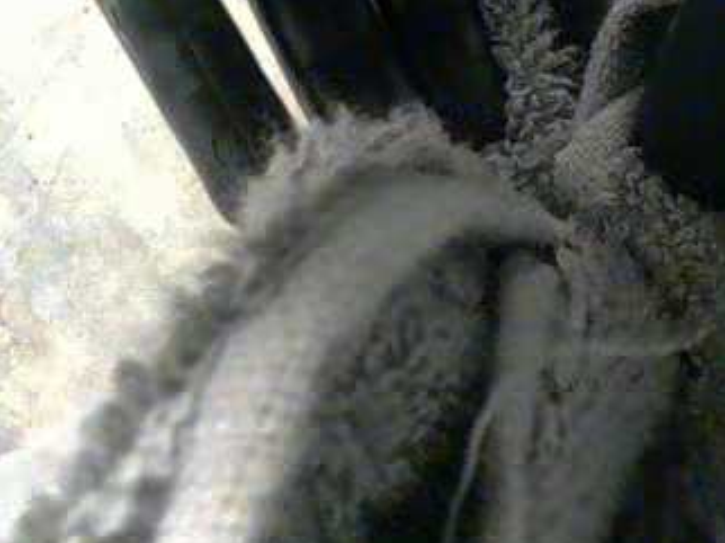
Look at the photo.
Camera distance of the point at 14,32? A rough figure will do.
443 mm
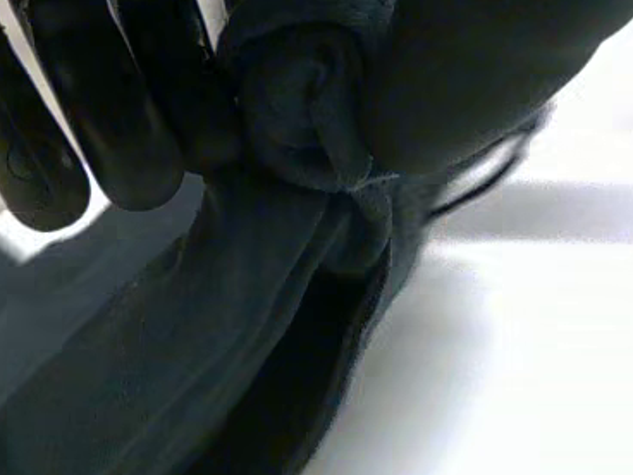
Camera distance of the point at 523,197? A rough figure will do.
400 mm
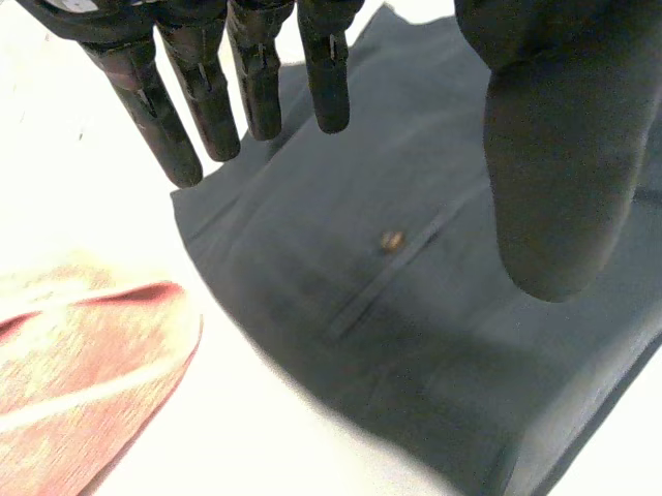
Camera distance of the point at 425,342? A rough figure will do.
200 mm
